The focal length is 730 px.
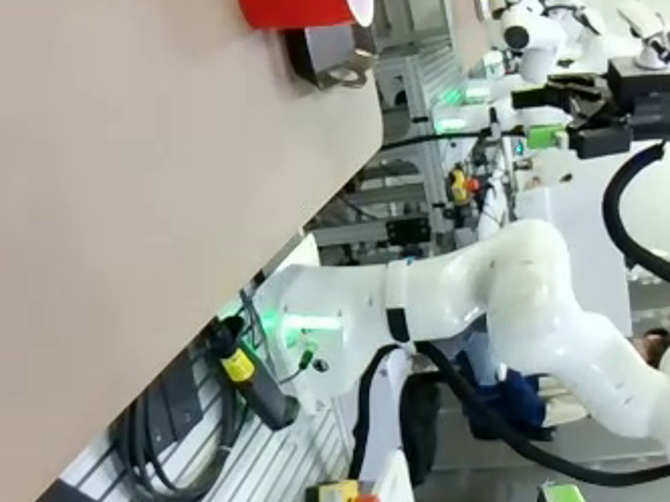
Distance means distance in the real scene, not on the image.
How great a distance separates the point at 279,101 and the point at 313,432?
0.62m

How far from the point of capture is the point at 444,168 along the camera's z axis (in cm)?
289.0

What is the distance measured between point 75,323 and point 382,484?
39.65 inches

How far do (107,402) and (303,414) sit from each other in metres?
0.73

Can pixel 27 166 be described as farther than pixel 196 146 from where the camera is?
No

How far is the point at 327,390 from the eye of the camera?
3.609 feet

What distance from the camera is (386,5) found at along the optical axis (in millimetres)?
2940

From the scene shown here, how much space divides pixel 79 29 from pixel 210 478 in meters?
0.57

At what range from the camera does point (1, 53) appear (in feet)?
1.23

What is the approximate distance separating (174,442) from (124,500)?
97 millimetres

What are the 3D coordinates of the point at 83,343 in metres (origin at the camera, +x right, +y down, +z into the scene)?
(-0.156, 0.058, 0.434)

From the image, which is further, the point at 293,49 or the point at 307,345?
the point at 307,345

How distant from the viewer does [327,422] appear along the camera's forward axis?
1.25 meters

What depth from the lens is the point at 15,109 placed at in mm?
385

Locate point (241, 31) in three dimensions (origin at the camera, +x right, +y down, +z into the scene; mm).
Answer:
(-91, -216, 694)

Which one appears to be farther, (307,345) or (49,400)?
(307,345)

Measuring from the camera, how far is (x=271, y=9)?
2.198 feet

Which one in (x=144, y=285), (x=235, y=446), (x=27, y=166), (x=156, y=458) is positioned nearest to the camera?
(x=27, y=166)

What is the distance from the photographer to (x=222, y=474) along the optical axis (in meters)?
0.91

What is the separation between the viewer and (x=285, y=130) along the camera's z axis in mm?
780

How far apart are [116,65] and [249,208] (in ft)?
0.75

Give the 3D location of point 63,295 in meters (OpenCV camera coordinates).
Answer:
(-0.163, 0.027, 0.419)

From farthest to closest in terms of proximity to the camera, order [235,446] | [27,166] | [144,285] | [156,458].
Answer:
[235,446], [156,458], [144,285], [27,166]
